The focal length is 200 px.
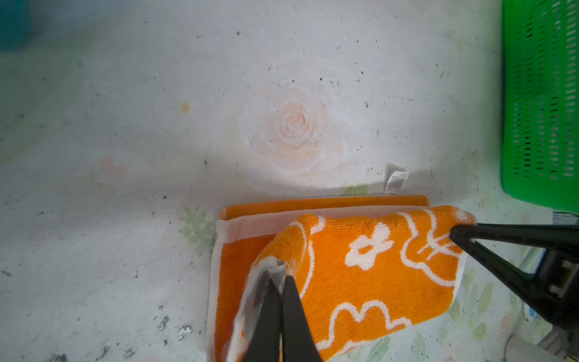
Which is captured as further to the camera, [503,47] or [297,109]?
[503,47]

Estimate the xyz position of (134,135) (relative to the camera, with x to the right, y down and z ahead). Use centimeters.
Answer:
(-9.8, -2.4, 13.4)

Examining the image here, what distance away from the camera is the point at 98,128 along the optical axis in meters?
0.127

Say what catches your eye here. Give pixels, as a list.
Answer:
- green basket [539, 109]

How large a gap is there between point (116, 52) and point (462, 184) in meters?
0.393

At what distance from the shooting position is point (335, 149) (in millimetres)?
196

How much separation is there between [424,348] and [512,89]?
361 millimetres

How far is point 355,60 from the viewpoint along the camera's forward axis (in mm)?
204

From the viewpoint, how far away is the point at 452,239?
20.2cm

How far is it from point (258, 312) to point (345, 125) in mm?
167

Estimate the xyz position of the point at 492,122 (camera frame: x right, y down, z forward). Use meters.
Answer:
(0.318, -0.074, 0.307)

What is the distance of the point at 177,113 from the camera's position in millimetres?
144

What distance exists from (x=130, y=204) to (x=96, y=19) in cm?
11.0

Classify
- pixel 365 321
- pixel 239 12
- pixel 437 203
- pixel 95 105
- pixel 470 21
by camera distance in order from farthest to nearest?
pixel 470 21
pixel 437 203
pixel 365 321
pixel 239 12
pixel 95 105

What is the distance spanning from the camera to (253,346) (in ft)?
0.195

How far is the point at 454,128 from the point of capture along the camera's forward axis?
27.1cm

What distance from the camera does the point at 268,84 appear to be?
169 millimetres

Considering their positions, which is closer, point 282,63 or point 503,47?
point 282,63
